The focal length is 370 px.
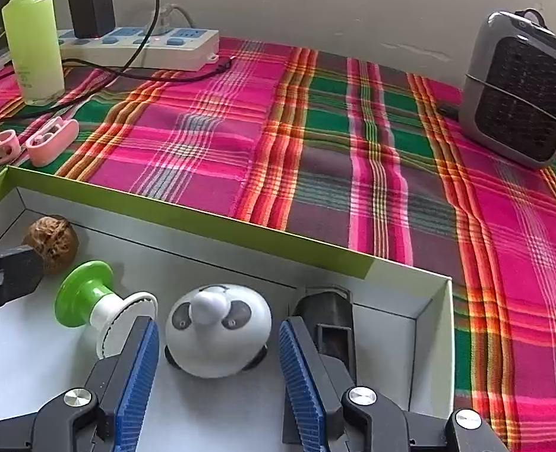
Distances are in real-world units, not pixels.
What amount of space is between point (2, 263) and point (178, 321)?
0.07 meters

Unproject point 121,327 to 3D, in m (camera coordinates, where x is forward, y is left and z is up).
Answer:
(0.123, 0.057, -0.038)

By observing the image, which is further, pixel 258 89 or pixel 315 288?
pixel 258 89

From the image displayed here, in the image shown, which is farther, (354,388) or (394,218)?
(394,218)

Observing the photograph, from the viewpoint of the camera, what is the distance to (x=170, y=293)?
164 millimetres

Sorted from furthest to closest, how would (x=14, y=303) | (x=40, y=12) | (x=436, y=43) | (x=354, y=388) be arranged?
(x=436, y=43)
(x=40, y=12)
(x=14, y=303)
(x=354, y=388)

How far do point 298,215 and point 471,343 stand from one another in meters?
0.12

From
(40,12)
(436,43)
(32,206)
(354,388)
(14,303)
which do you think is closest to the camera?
(354,388)

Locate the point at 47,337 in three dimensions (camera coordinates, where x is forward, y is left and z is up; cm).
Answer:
(13.7, 10.4, -5.2)

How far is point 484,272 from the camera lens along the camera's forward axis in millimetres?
198

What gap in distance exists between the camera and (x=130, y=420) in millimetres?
71

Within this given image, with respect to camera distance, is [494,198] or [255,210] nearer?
[255,210]

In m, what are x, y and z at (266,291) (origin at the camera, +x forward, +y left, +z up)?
(0.171, 0.005, -0.031)

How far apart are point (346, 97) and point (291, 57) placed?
10.4cm

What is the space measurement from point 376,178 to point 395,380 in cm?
14.0

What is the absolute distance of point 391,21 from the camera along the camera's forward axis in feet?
1.45

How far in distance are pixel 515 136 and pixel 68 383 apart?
0.38m

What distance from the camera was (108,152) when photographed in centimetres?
23.3

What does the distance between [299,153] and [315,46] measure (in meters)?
0.32

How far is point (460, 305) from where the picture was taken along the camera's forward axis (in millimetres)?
182

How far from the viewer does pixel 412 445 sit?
0.07 meters

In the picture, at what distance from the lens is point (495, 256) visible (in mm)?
209

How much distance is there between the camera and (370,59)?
0.49 meters
